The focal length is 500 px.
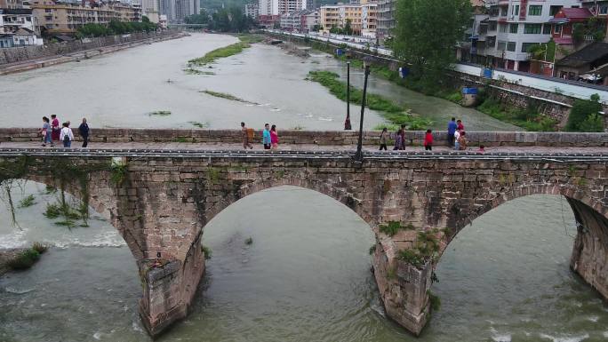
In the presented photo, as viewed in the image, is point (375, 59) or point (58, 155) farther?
point (375, 59)

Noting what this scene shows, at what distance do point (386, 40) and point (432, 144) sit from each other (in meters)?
60.3

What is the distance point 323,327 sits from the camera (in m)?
13.9

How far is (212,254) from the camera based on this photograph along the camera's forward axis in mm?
17297

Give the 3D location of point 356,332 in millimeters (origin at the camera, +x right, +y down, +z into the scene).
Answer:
(1457, 4456, 13758)

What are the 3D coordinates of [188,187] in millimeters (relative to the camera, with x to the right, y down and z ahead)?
(-2891, 421, 12445)

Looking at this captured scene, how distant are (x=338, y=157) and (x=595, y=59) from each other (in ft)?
104

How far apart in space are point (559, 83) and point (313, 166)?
2686 centimetres

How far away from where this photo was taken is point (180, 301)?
13570mm

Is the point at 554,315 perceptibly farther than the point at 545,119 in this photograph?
No

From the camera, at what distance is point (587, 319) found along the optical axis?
1416cm

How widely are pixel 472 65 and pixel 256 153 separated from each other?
131 feet

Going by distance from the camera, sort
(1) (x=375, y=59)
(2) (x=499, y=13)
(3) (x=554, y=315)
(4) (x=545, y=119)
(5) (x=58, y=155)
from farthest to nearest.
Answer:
(1) (x=375, y=59)
(2) (x=499, y=13)
(4) (x=545, y=119)
(3) (x=554, y=315)
(5) (x=58, y=155)

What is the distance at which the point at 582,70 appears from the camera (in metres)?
37.3

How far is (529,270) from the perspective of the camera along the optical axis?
1653 centimetres

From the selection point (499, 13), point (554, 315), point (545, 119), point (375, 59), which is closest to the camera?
point (554, 315)

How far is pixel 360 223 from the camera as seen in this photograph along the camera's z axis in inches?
772

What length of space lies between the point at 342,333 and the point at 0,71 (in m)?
58.7

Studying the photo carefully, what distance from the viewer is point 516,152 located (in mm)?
13312

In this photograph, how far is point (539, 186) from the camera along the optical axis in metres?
12.6

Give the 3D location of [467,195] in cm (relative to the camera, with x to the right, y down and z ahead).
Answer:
(415, 63, 1271)

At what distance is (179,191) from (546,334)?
10.6 m

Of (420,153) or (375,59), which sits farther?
(375,59)
